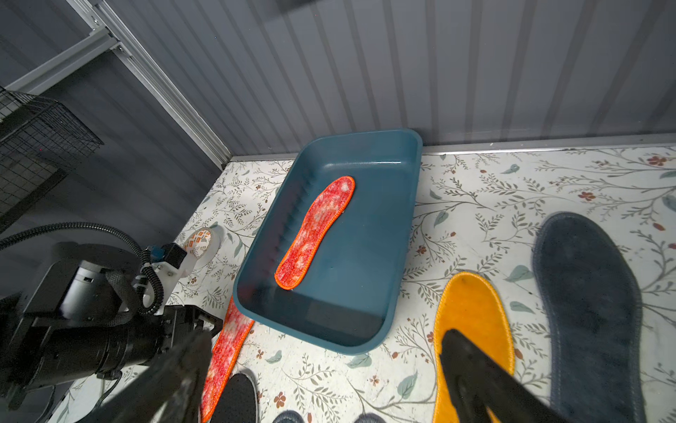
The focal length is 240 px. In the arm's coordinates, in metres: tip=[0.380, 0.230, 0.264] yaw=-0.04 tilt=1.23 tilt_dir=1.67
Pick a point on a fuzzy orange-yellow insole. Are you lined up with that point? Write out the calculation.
Fuzzy orange-yellow insole: pixel (470, 312)
Where the gripper would land, going straight down: (408, 406)
Gap right in the image ≈ 0.094 m
Gap up in the image ≈ 0.084 m
Image right, in the arm's axes = (cos(yaw), sin(yaw)) = (cos(-0.04), sin(-0.04)) = (0.999, -0.040)
Image up, in the arm's axes = (-sin(yaw), cos(yaw)) = (0.040, 0.999)
Move = gap right × image right + gap up × image up = 0.094 × (0.999, -0.040) + 0.084 × (0.040, 0.999) = (0.097, 0.080) m
Goal = tip + move = (0.380, 0.230) + (0.097, 0.080) = (0.477, 0.310) m
Length of the move = √(0.097² + 0.080²) = 0.126 m
Lined up (within 0.02 m)? 0.126 ≥ 0.02, so no
